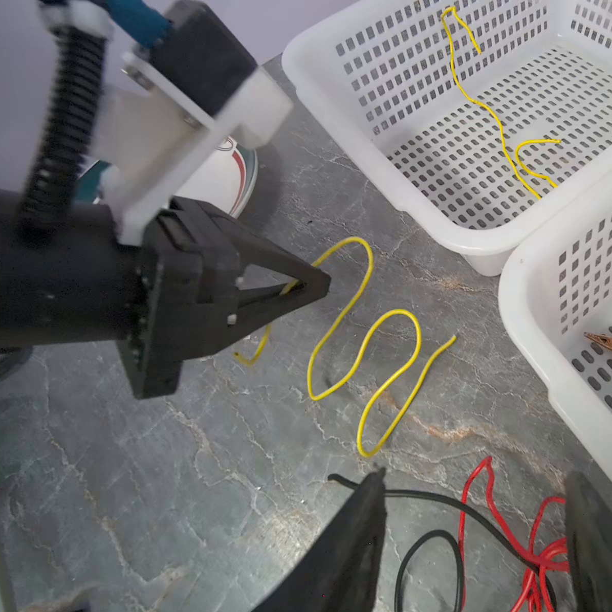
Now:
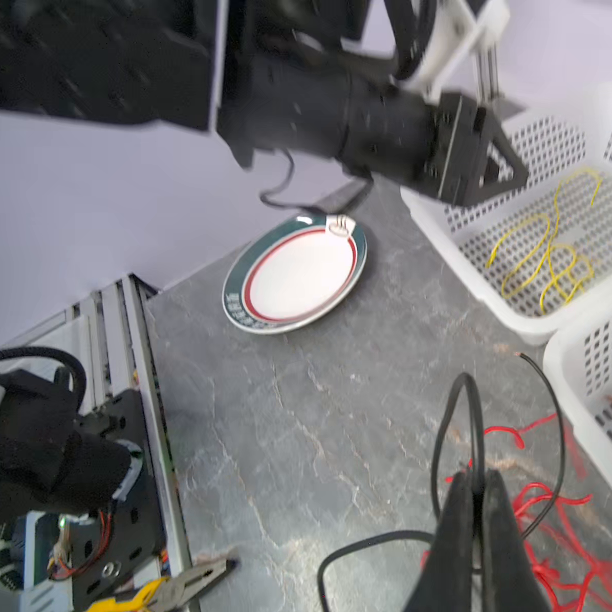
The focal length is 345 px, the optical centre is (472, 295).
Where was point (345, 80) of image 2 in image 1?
moved
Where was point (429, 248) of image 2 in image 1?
[348, 160]
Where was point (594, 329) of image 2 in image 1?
[571, 243]
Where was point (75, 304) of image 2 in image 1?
out of view
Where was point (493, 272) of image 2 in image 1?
[434, 184]
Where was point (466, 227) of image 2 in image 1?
[395, 127]
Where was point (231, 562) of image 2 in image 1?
[76, 611]
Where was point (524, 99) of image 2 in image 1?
out of view
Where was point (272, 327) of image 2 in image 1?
hidden
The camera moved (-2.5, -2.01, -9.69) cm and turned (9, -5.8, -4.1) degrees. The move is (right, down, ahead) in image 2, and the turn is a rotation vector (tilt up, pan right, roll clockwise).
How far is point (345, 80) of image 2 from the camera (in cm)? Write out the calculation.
In image 1: it moved, so can't triangulate
Estimated depth ≈ 19.5 cm
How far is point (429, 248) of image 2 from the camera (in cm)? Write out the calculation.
In image 1: (348, 160)
Lens distortion: small, but non-square pixels can throw off triangulation
Estimated depth ≈ 49.3 cm
